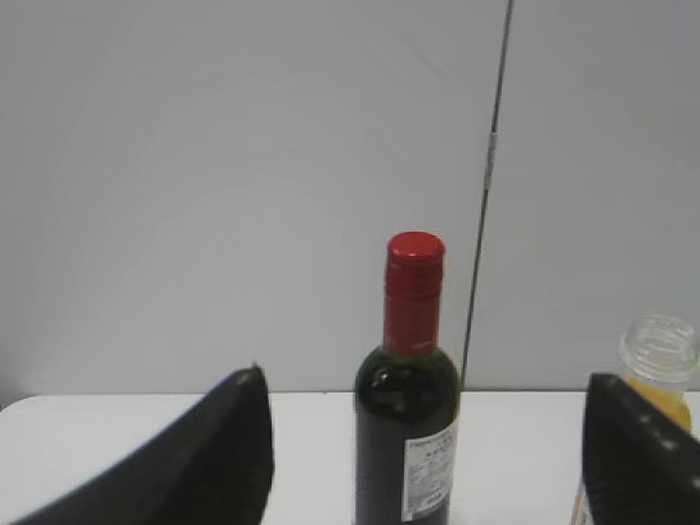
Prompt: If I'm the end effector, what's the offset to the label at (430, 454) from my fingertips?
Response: right by 1cm, down by 15cm and forward by 17cm

